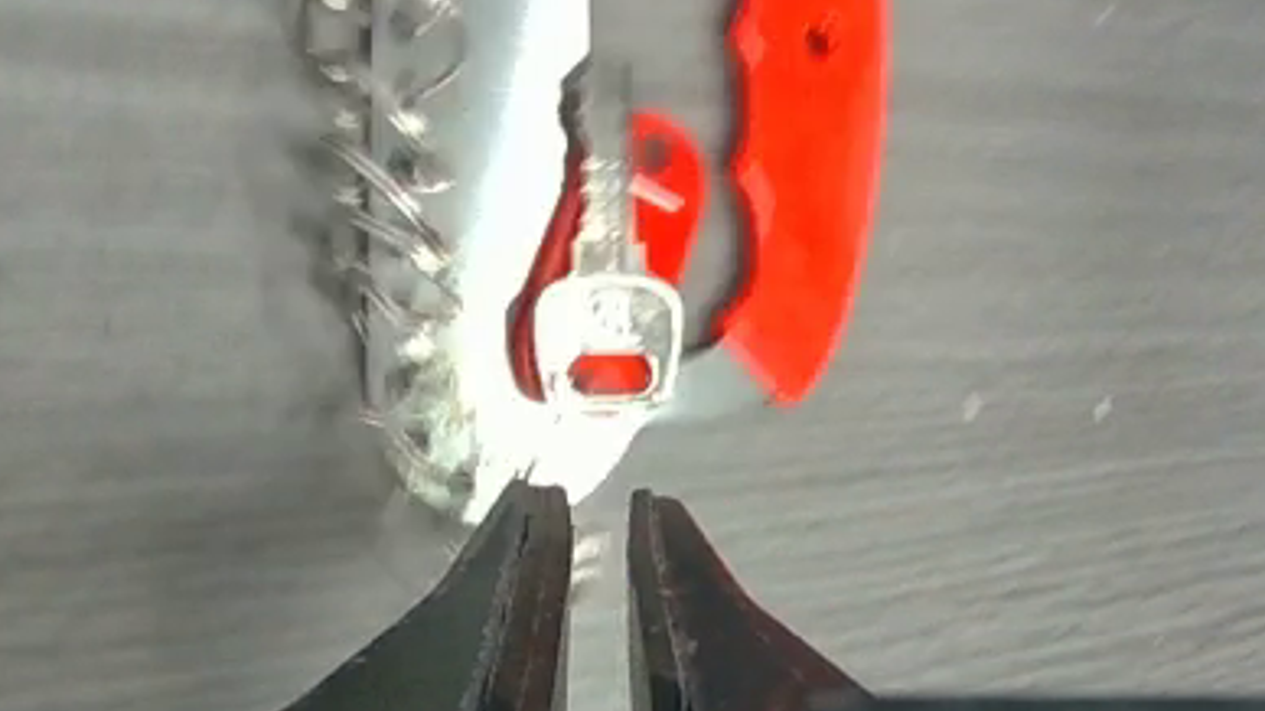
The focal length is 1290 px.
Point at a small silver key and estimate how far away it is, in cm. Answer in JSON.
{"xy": [608, 317], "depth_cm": 19.0}
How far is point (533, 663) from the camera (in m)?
0.093
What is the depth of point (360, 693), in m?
0.086
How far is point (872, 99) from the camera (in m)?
0.215
